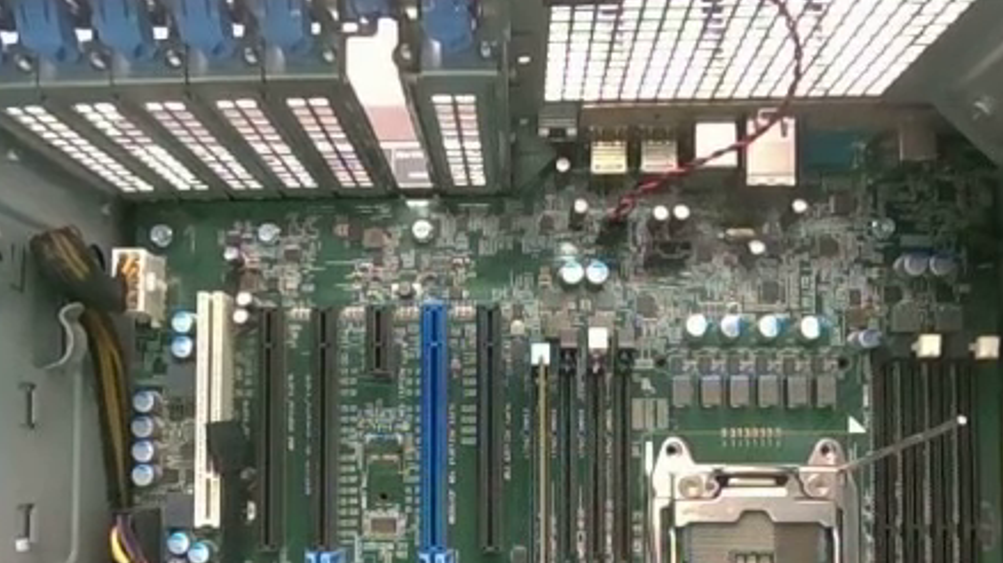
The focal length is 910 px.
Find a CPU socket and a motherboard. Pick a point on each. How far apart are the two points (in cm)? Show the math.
CPU socket: at (749, 543), depth: about 32.6 cm
Motherboard: at (562, 433), depth: about 33.2 cm
Gap across the image: about 7.8 cm
Depth gap = 33.2 - 32.6 = 0.6 cm
Straight-line distance = sqrt(gap across the image^2 + depth gap^2) = sqrt(7.8^2 + 0.6^2) = 7.8 cm
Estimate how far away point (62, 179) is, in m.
0.30
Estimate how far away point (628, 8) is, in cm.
23.8
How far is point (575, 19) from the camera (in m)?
0.24
